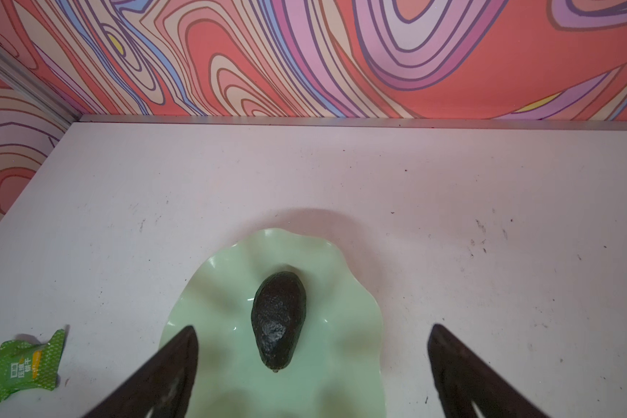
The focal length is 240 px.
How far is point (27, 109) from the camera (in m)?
0.523
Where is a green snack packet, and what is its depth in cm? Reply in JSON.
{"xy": [24, 362], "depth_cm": 30.8}
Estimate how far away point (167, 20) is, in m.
0.369
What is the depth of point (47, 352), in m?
0.315
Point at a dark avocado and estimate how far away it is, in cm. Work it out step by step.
Location: (278, 314)
Edges: (251, 317), (302, 325)
Size in the image = √((302 − 251)² + (325 − 317)²) = 52 px
Actual size ≈ 5.5 cm
Distance = focal length × actual size ÷ size in the image = 240 × 5.5 ÷ 52 = 25.4 cm
